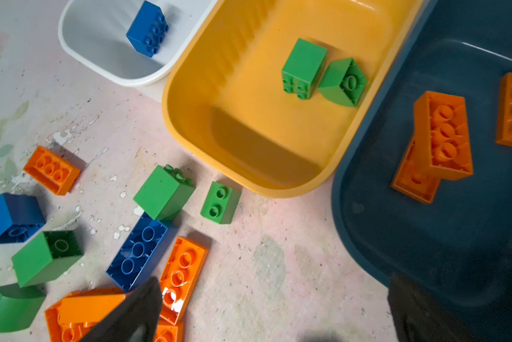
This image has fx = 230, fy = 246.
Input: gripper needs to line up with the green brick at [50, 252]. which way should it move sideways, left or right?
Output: Left
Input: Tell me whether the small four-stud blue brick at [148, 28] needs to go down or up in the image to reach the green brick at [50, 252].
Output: Down
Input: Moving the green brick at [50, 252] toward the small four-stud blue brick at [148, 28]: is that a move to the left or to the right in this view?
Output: Right
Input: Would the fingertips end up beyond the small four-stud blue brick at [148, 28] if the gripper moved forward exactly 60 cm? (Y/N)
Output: Y
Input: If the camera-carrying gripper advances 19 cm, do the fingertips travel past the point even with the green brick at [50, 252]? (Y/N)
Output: Y
